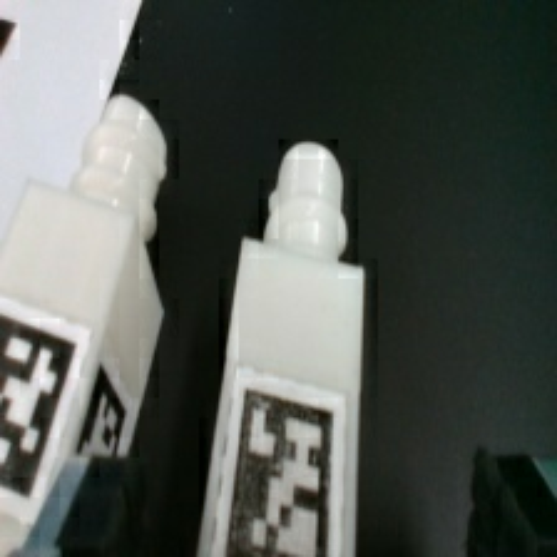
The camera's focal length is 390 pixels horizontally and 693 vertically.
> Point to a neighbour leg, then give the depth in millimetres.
(83, 287), 93 mm
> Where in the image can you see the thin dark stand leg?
I can't tell, because I don't see any thin dark stand leg.
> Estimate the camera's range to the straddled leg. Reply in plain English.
The camera is 87 mm from the straddled leg.
